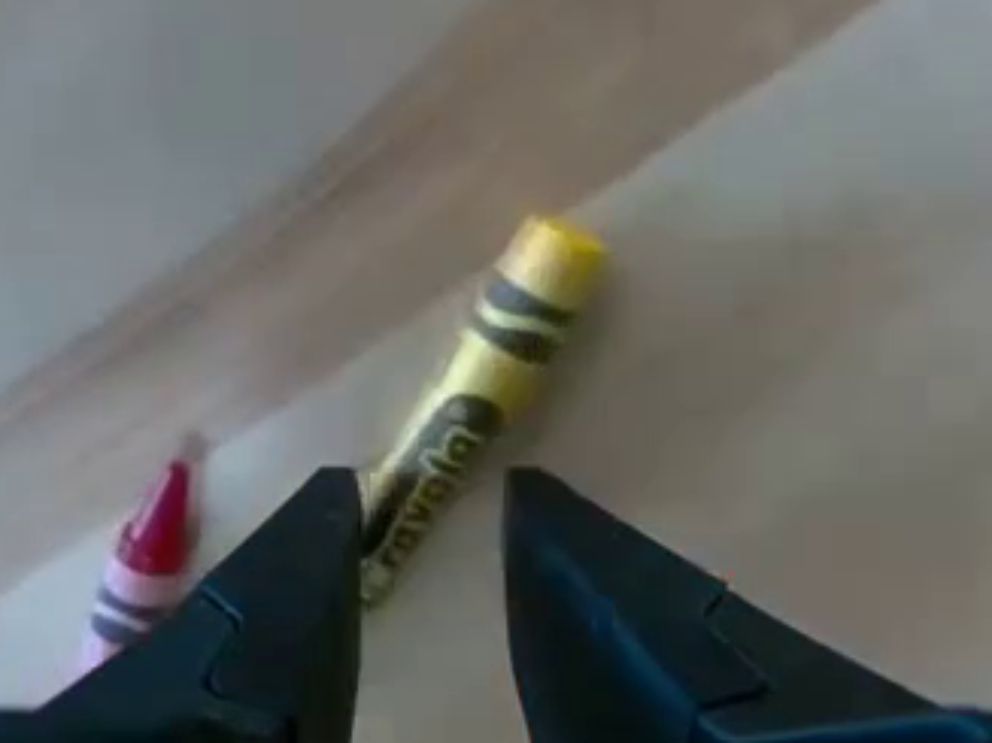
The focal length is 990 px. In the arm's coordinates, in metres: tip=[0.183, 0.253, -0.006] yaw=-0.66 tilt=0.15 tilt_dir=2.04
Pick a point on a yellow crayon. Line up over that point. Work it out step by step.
Yellow crayon: pixel (496, 356)
Where the gripper would land: (443, 514)
Error right in the image ≈ 0.004 m
Error up in the image ≈ 0.019 m
Image right, in the arm's axes = (cos(yaw), sin(yaw)) = (cos(-0.66), sin(-0.66)) = (0.790, -0.613)
Image up, in the arm's axes = (-sin(yaw), cos(yaw)) = (0.613, 0.790)
Move = error right × image right + error up × image up = 0.004 × (0.790, -0.613) + 0.019 × (0.613, 0.790) = (0.015, 0.013) m
Goal = tip + move = (0.183, 0.253) + (0.015, 0.013) = (0.198, 0.266) m
Length of the move = √(0.015² + 0.013²) = 0.01985 m
Lined up already (within 0.02 m)? 0.01985 < 0.02, so yes
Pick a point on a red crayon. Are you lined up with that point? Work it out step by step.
Red crayon: pixel (141, 556)
Where the gripper would land: (443, 514)
Error right in the image ≈ -0.037 m
Error up in the image ≈ -0.008 m
Image right, in the arm's axes = (cos(yaw), sin(yaw)) = (cos(-0.66), sin(-0.66)) = (0.790, -0.613)
Image up, in the arm's axes = (-sin(yaw), cos(yaw)) = (0.613, 0.790)
Move = error right × image right + error up × image up = -0.037 × (0.790, -0.613) + (-0.008) × (0.613, 0.790) = (-0.034, 0.016) m
Goal = tip + move = (0.183, 0.253) + (-0.034, 0.016) = (0.149, 0.269) m
Length of the move = √((-0.034)² + 0.016²) = 0.038 m
Lined up (within 0.02 m)? 0.038 ≥ 0.02, so no
